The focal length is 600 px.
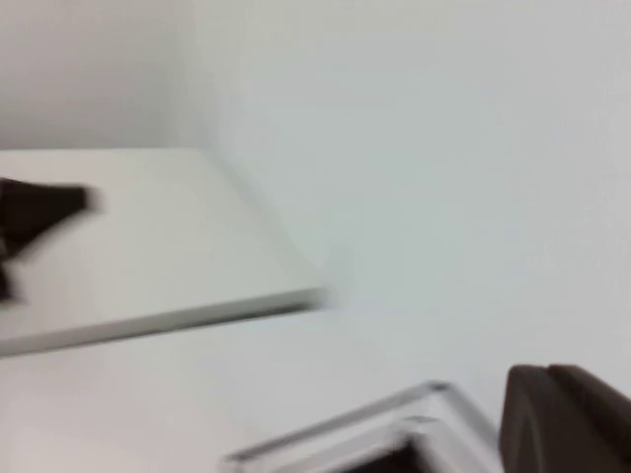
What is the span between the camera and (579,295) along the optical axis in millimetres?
608

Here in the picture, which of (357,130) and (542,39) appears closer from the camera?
(542,39)

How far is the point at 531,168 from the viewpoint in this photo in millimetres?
624

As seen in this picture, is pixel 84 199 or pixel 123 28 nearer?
pixel 84 199

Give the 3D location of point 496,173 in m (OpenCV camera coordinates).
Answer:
(0.201, -0.083, 0.659)

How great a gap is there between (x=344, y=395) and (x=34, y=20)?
0.91m

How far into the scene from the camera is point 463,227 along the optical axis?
70.9 centimetres

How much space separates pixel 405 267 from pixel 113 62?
805 mm

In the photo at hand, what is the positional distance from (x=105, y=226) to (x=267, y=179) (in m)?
0.29

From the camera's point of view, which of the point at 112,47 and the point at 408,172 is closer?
the point at 408,172

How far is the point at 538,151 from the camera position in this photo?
0.61 meters

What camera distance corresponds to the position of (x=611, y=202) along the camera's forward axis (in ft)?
1.86

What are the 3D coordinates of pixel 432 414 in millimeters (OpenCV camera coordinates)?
(158, 220, 799)

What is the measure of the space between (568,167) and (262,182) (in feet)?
1.98

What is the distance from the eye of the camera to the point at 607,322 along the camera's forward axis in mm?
589

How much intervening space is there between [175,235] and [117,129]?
42.6cm

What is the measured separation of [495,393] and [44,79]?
3.393ft

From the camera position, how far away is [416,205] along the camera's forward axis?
0.77m

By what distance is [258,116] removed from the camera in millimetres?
1061

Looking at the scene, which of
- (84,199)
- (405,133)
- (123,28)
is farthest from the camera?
(123,28)

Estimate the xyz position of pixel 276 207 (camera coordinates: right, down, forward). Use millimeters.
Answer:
(-66, -75, 1059)

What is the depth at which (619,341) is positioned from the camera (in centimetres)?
58.3

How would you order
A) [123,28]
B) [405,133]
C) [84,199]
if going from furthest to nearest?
[123,28], [405,133], [84,199]
